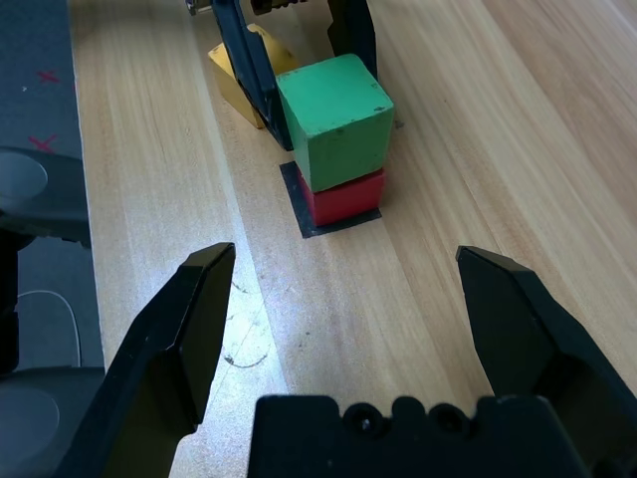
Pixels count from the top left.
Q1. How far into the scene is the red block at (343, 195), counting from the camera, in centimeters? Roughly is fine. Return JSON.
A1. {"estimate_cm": 22}

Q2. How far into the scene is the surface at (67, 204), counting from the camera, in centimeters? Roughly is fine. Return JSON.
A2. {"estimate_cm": 41}

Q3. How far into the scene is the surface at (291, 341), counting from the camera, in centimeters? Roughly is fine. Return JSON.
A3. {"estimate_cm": 22}

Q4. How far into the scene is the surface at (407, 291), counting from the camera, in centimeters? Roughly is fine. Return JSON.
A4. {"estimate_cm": 22}

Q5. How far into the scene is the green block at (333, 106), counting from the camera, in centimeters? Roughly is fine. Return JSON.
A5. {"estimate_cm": 17}

